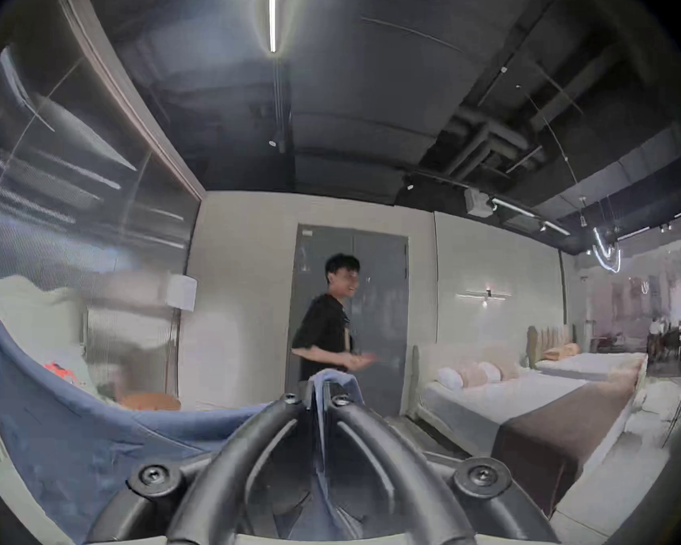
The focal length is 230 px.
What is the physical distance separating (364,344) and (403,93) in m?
2.551

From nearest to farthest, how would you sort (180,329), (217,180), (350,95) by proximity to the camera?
1. (350,95)
2. (180,329)
3. (217,180)

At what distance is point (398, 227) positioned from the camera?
301.0 centimetres

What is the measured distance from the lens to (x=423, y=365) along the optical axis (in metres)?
2.436

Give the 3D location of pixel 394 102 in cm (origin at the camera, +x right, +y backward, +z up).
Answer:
(44.0, -144.8, 132.6)

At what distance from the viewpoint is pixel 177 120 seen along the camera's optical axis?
87.69 inches

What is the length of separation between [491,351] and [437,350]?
95.5 cm

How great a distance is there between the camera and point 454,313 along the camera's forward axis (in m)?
2.871

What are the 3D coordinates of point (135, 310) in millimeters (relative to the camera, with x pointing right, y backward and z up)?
(-1846, -1485, -318)

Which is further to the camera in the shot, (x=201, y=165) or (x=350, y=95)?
(x=201, y=165)

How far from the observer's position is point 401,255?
293.6cm

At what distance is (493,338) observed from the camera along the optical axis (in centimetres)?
288.2

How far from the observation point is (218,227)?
2631 millimetres

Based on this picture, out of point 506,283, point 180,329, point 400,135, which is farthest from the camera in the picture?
point 506,283

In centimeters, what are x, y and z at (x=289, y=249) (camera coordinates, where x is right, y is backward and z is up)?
(-62.0, -271.2, 28.9)

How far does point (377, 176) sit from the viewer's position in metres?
2.475

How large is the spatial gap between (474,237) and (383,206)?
1541 millimetres

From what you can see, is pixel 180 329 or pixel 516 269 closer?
pixel 180 329

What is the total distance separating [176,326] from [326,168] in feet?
8.327

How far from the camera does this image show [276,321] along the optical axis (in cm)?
250.4

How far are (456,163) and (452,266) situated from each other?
4.927ft

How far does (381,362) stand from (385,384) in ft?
0.975

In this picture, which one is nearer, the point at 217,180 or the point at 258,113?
the point at 258,113
